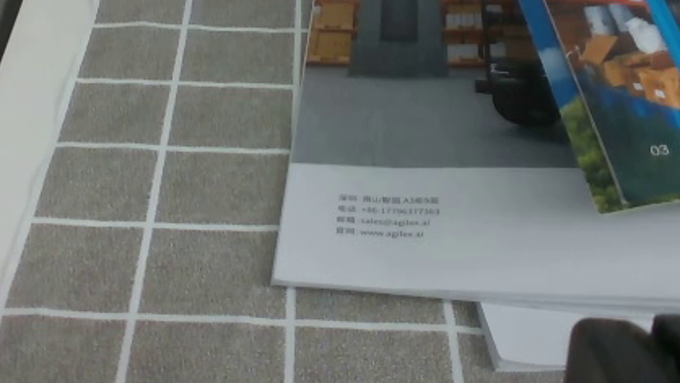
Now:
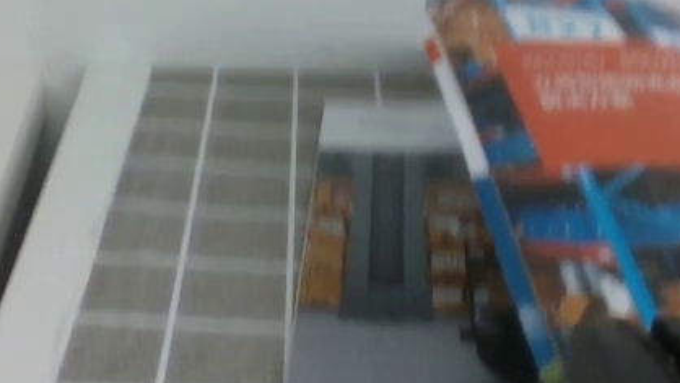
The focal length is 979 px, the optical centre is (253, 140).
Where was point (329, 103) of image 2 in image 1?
out of view
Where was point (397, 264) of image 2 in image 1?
[410, 24]
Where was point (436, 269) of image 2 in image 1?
[451, 27]
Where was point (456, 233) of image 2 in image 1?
out of view
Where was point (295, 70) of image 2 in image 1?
out of view
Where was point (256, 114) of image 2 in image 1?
out of view
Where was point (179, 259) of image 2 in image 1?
[182, 23]
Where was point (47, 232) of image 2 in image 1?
[44, 0]
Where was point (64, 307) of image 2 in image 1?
[63, 70]
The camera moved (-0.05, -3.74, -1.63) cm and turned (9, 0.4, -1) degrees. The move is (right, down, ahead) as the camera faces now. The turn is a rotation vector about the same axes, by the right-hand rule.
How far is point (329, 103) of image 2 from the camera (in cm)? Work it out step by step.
Match in image 1: out of view, so can't triangulate
Estimated depth: about 56.0 cm
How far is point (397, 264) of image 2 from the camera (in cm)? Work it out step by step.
Match in image 1: (410, 24)
Lens distortion: small
With the camera's turn undone = (410, 24) rotated by (-9, -0.4, 1) degrees = (403, 181)
Parallax in y = 181 - 264 = -83 px
Pixels from centre = 181 - 140 = 41 px
Depth = (focal length * move down - pixels from centre * move ahead) / parallax = (979 * (-3.74) - 41 * (-1.63)) / (-83) = (-3661.46 - (-66.83)) / (-83) = -3594.63 / (-83) = 43.3 cm
